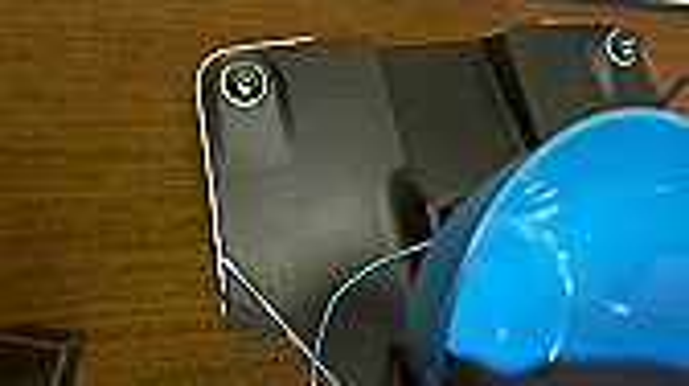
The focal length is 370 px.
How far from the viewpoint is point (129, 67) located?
0.66 m

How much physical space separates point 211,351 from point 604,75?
0.77 m

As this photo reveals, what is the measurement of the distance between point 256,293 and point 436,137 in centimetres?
28.8

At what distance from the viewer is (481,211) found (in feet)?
0.42

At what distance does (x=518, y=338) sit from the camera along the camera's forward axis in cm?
18.1

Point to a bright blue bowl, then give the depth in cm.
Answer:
(576, 248), 18.6 cm

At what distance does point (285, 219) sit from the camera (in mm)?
411

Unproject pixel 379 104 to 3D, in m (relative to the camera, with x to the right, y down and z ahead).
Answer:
(0.044, -0.110, 0.464)

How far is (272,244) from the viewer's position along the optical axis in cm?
40.1

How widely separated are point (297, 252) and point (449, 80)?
31.3 centimetres

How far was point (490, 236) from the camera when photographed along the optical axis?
0.578 feet

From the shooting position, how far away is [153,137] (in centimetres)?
66.0

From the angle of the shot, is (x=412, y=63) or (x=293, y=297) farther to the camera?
(x=412, y=63)

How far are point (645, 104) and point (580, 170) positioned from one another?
52.4cm

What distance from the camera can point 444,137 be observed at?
48.1 centimetres

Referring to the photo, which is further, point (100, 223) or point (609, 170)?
point (100, 223)

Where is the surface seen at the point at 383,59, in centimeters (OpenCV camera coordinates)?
(5.2, -17.7, 49.3)

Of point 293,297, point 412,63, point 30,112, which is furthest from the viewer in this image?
point 30,112
